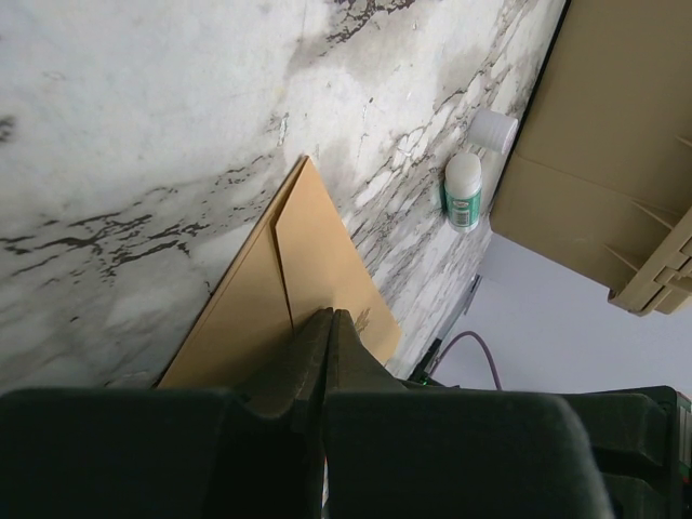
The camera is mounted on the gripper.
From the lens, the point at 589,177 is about 391 mm away.
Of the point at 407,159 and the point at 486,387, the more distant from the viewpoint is the point at 486,387.
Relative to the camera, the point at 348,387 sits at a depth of 79 mm.
